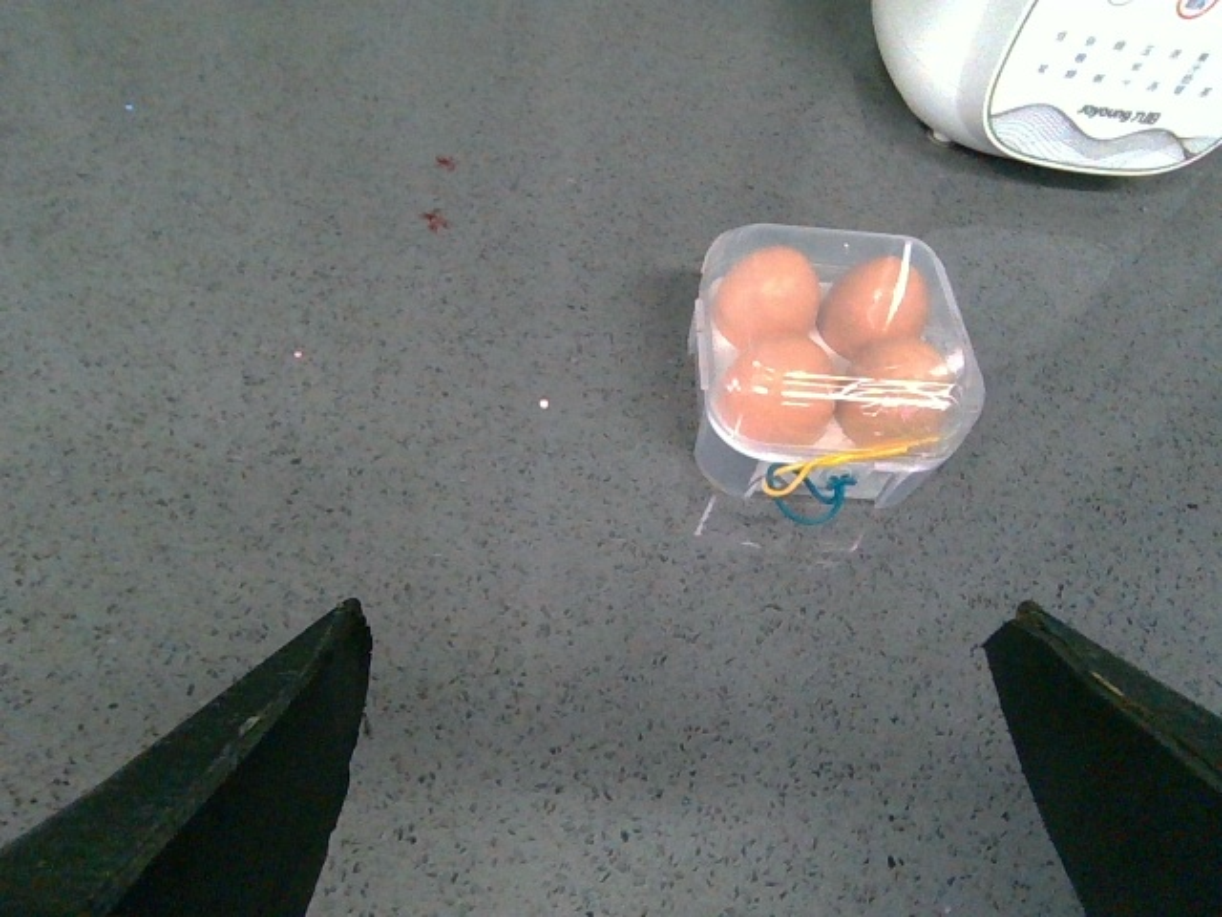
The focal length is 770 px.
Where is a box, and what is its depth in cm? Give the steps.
Position in the image: (875, 335)
Edges: (696, 355), (981, 378)
Apparent span = √((981 - 696)² + (378 - 355)²) = 286 px
Real span ≈ 10.2 cm
Distance = focal length · real span / apparent span = 770 · 10.2 / 286 = 27.5 cm
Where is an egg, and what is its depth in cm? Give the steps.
Position in the image: (766, 297)
Edges: (712, 308), (818, 283)
Apparent span = √((818 - 712)² + (308 - 283)²) = 109 px
Real span ≈ 4.3 cm
Distance = focal length · real span / apparent span = 770 · 4.3 / 109 = 30.4 cm
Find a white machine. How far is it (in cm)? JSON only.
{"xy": [1104, 86], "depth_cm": 38.7}
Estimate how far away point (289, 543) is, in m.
0.267
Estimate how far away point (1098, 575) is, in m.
0.300
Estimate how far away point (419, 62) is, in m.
0.453
